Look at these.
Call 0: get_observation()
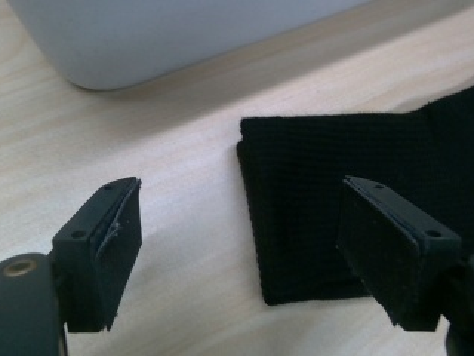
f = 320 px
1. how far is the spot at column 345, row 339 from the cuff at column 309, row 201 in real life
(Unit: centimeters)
5.8
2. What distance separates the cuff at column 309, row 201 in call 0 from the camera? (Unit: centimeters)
14.8
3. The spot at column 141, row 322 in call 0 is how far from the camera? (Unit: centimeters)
12.1
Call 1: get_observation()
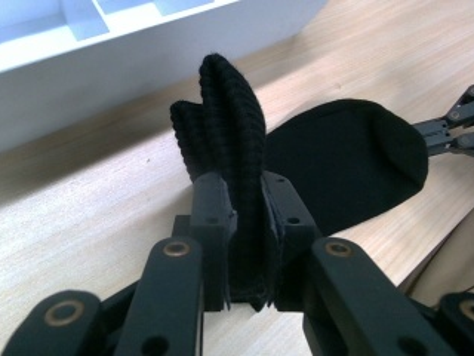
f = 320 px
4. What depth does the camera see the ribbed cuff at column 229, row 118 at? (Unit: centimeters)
12.1
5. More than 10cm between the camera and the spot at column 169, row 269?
No
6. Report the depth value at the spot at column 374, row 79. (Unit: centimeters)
28.8
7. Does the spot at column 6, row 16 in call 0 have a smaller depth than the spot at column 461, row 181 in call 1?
Yes
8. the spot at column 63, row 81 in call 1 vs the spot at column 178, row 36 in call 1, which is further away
spot at column 178, row 36 in call 1
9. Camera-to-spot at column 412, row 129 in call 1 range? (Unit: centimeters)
20.2
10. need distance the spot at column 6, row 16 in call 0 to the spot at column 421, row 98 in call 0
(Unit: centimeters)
22.3
